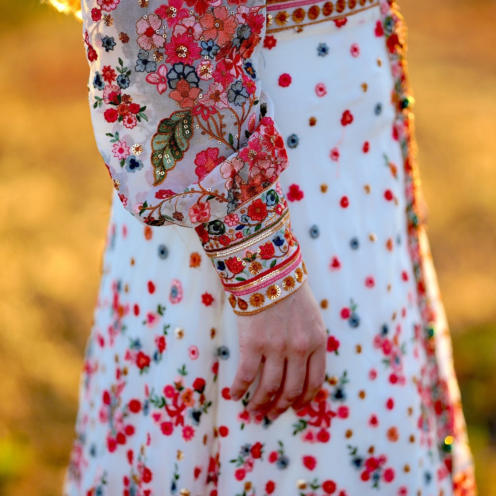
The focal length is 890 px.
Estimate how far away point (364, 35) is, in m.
0.92
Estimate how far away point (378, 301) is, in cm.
92.5
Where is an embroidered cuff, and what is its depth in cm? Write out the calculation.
Pixel: (255, 252)
Endpoints: (253, 197), (258, 311)
Size in the image = √((258 − 253)² + (311 − 197)²) = 114 px
True size ≈ 10.3 cm
Distance = focal length × true size ÷ size in the image = 890 × 10.3 ÷ 114 = 80.4 cm
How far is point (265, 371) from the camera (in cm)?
83.9
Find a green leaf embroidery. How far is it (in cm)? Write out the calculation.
Pixel: (170, 143)
Endpoints: (153, 184), (184, 111)
Size in the image = √((184 − 153)² + (184 − 111)²) = 79 px
True size ≈ 7.0 cm
Distance = focal length × true size ÷ size in the image = 890 × 7.0 ÷ 79 = 78.9 cm
